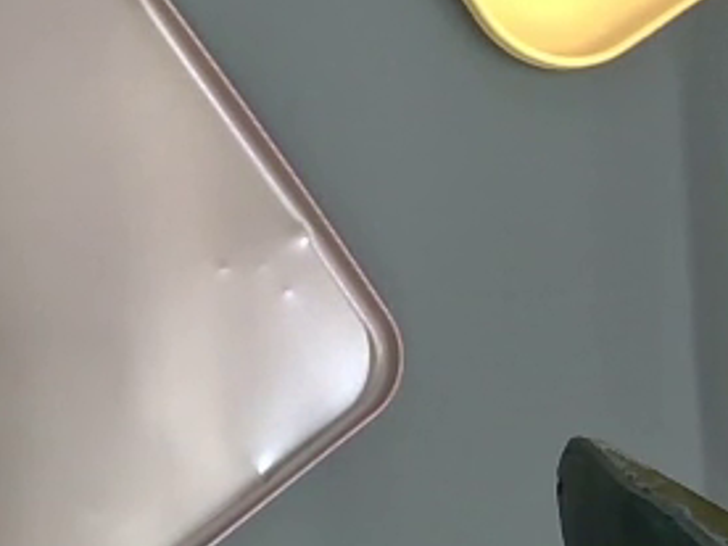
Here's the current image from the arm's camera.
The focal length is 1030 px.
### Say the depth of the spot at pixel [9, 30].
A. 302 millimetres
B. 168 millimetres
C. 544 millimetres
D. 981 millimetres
A

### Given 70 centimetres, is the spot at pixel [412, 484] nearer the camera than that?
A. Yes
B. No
A

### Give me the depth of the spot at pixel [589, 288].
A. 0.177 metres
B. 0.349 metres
B

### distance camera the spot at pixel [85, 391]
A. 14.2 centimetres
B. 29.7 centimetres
B

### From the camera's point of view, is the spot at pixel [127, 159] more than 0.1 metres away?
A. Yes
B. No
A

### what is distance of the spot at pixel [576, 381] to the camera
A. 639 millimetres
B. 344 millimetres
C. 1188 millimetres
B

